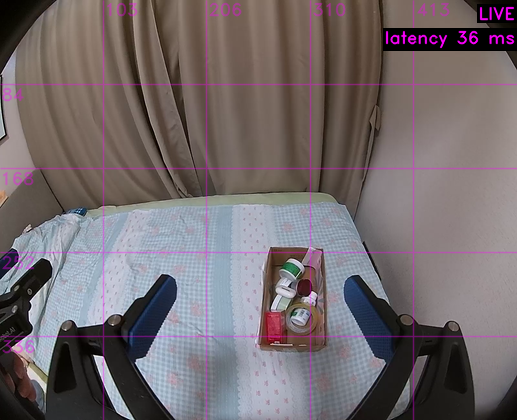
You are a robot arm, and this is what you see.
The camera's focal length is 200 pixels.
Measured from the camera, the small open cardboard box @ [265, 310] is 0.516 metres away.
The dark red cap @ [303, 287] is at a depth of 0.587 metres.
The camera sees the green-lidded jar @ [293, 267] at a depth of 0.631 metres.
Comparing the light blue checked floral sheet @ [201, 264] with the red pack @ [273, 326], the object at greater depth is the light blue checked floral sheet.
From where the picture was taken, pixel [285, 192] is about 1.026 metres away.
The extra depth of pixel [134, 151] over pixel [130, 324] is 0.777 metres.
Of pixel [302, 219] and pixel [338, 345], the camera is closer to pixel [338, 345].
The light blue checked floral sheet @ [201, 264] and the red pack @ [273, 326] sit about 0.371 metres from each other.
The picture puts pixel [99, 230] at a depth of 0.822 metres.
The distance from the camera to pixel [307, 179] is 1.061 metres.
